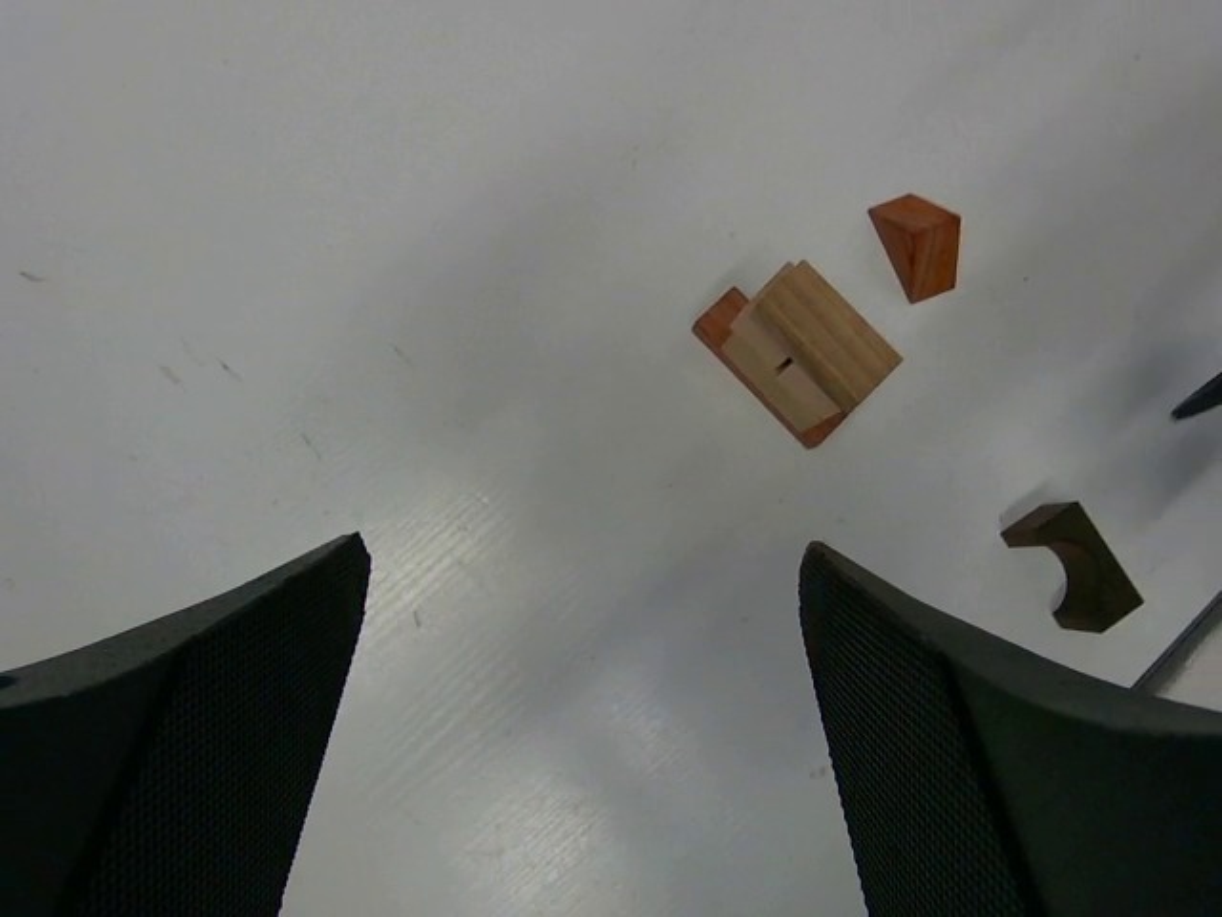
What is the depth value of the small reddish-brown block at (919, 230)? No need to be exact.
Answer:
approx. 15 inches
